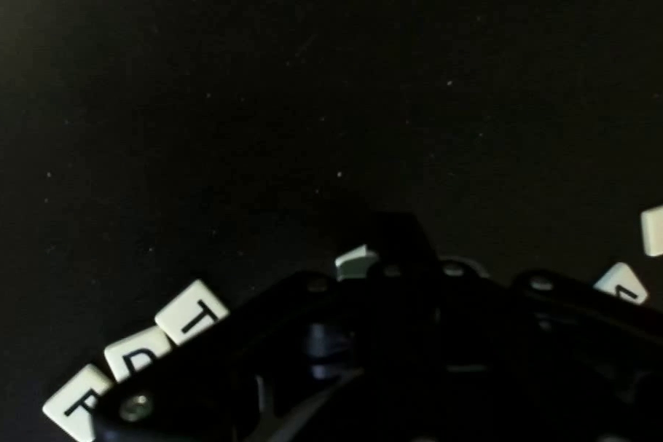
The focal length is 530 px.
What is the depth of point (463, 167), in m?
0.193
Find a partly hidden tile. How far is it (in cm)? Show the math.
Pixel: (196, 309)
Edge pixels: (167, 335), (213, 295)
Size in the image = √((213 − 167)² + (335 − 295)²) = 61 px
True size ≈ 1.9 cm
Depth = focal length × true size ÷ size in the image = 530 × 1.9 ÷ 61 = 16.5 cm
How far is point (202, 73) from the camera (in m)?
0.168
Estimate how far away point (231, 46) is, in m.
0.169
